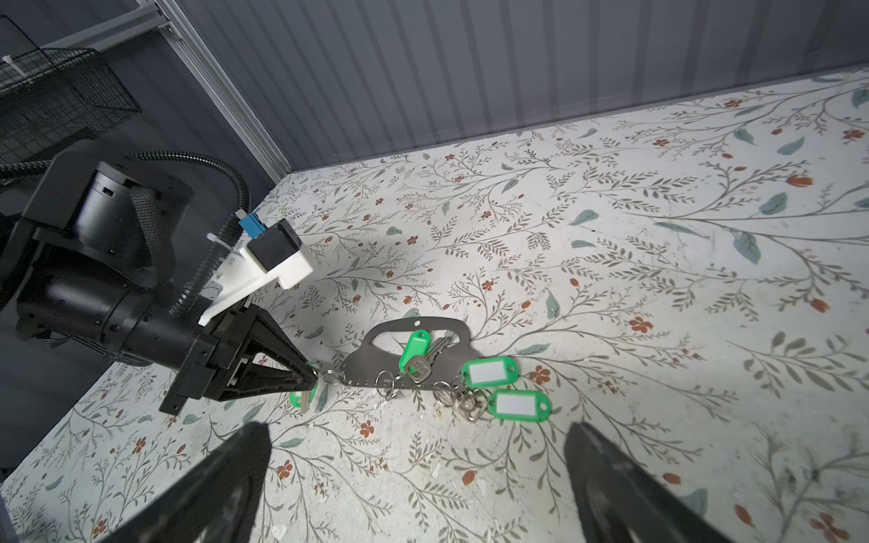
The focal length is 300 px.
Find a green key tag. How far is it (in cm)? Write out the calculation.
Position in the image: (526, 406)
Edges: (488, 404), (551, 407)
Size in the image = sqrt((551 - 488)^2 + (407 - 404)^2) = 63 px
Real size: about 4.9 cm
Depth = focal length * real size / size in the image = 300 * 4.9 / 63 = 23.3 cm
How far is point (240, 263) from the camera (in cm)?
24.4
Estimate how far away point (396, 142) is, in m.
0.680
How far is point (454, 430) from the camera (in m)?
0.255
